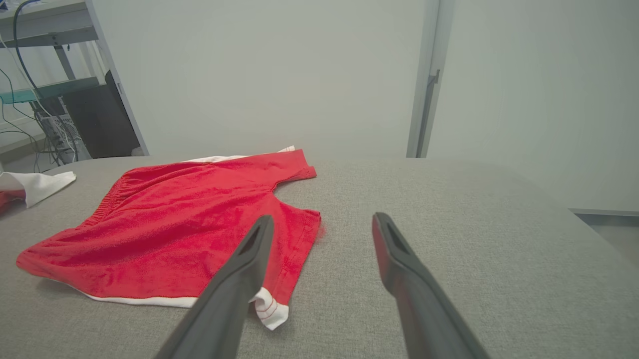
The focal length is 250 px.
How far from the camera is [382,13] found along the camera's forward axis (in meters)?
0.63

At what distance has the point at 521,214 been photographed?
322mm

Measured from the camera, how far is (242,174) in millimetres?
406

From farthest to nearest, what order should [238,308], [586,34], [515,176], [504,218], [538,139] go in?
[538,139] > [586,34] > [515,176] > [504,218] > [238,308]

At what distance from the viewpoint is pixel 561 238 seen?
28.0cm

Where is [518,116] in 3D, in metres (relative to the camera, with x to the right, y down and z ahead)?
(0.590, -0.245, 0.706)

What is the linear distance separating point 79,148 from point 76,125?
14.1 cm

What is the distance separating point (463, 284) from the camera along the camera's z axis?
231 mm

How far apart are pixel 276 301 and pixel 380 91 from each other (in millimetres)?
702

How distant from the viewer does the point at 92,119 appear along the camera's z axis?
4.255 feet

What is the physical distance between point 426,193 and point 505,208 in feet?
0.34

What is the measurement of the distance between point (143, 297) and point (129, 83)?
0.90 m

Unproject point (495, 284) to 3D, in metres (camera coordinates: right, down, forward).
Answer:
(0.169, 0.081, 0.230)

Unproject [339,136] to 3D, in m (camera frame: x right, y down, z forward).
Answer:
(0.068, -0.207, 0.809)

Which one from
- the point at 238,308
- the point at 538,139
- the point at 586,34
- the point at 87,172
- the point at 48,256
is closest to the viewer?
the point at 238,308

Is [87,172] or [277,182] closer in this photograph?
[277,182]

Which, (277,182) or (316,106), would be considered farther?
(316,106)

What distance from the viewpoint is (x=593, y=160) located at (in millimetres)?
738

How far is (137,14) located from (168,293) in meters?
0.89

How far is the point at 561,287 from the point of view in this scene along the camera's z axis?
8.84 inches

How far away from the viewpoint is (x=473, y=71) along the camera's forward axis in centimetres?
66.5

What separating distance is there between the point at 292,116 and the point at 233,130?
0.22 metres

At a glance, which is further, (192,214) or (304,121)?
(304,121)
